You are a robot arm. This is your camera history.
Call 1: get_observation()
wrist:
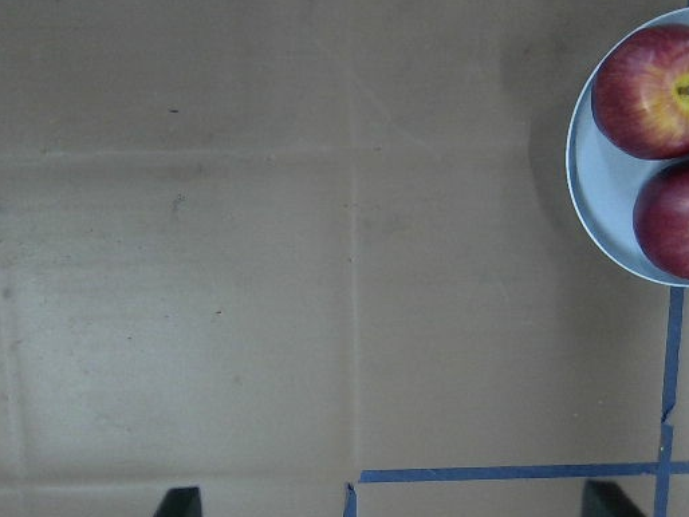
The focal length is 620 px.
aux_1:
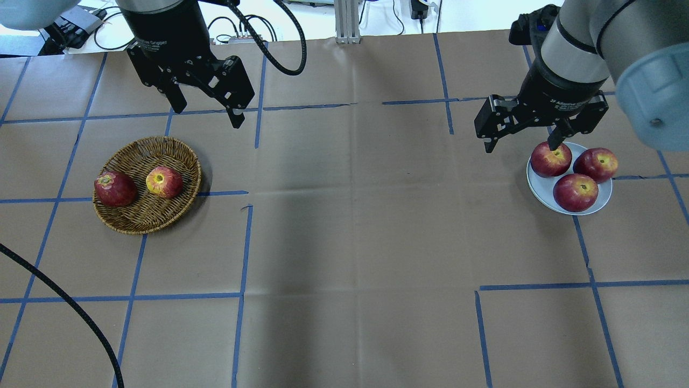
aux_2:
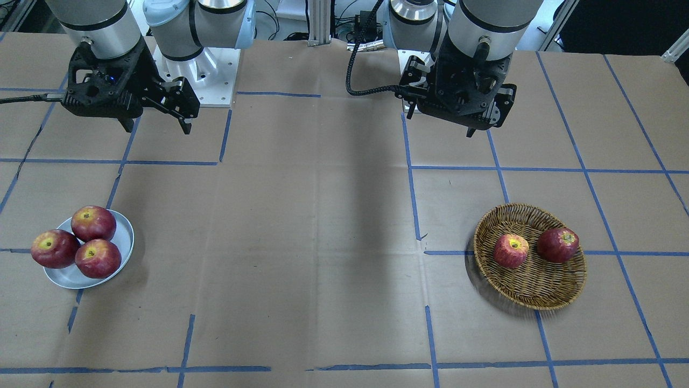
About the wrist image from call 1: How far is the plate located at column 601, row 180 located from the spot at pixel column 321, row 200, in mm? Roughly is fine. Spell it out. One hundred ninety-one millimetres
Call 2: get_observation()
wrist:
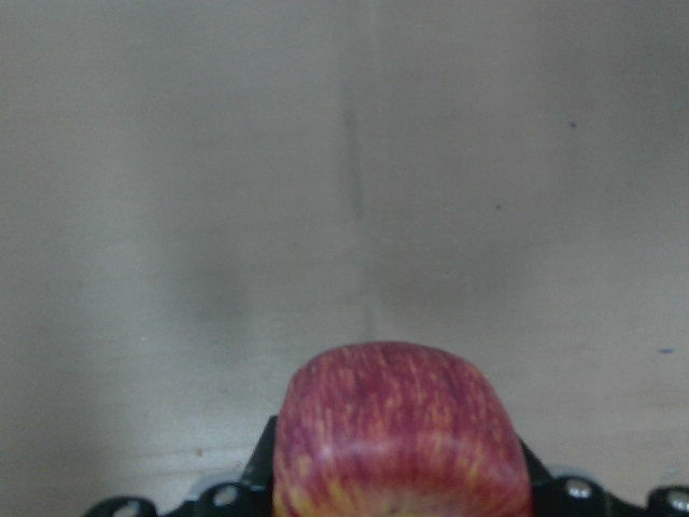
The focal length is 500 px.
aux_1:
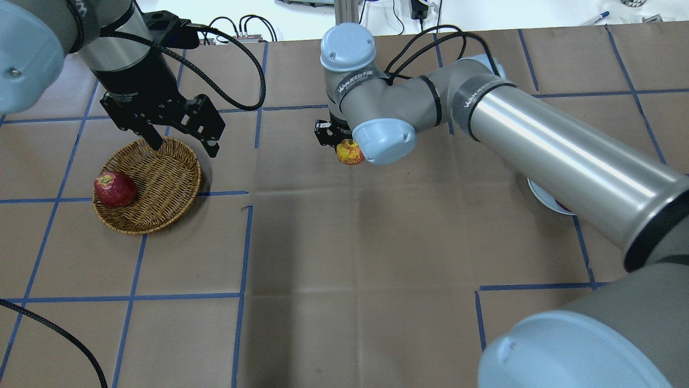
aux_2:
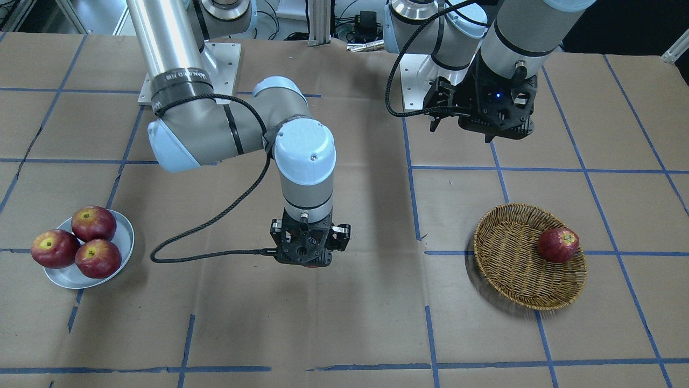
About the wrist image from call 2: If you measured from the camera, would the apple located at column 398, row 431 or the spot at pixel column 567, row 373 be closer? The apple located at column 398, row 431
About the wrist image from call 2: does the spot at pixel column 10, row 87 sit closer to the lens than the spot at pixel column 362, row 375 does Nope
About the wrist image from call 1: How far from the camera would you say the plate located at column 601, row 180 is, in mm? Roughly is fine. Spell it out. Four hundred twenty-four millimetres
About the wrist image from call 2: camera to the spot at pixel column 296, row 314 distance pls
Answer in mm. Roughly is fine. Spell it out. Two hundred thirty-nine millimetres
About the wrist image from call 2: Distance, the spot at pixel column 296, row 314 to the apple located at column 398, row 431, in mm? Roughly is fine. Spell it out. One hundred twenty-two millimetres
